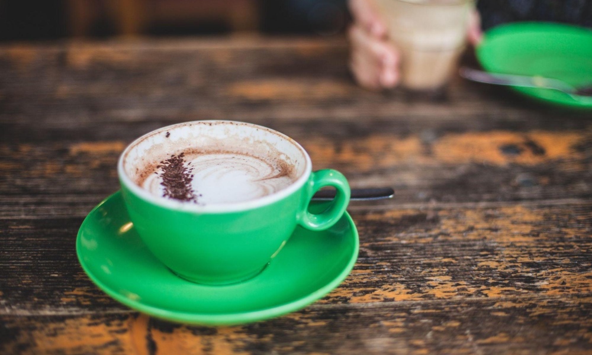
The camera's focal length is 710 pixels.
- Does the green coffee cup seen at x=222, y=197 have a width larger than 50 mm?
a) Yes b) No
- a
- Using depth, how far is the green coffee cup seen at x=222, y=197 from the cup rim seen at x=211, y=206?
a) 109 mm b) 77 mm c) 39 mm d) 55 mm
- c
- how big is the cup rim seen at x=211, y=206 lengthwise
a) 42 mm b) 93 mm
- b
